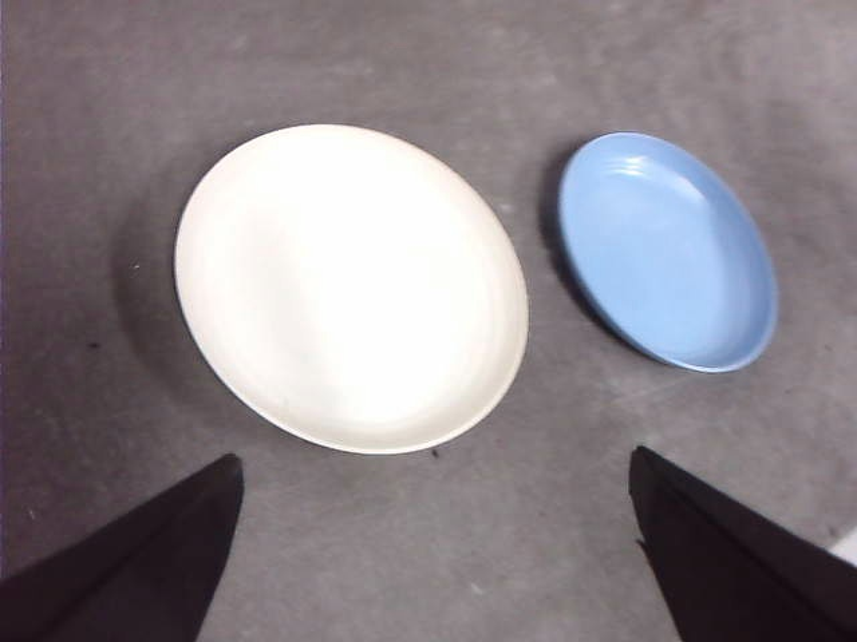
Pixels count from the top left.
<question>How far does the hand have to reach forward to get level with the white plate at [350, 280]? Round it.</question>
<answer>Roughly 24 cm</answer>
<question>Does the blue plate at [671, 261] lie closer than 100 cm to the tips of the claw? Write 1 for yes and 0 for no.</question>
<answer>1</answer>
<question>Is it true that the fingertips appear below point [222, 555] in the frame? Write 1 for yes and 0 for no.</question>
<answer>0</answer>
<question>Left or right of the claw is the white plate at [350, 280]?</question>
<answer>Left</answer>
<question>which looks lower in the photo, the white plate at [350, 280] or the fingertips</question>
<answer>The fingertips</answer>
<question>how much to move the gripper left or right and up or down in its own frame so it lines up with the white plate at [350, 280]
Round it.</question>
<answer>Left 5 cm; down 3 cm</answer>
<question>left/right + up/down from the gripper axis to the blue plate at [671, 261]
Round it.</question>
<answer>Right 18 cm; down 5 cm</answer>
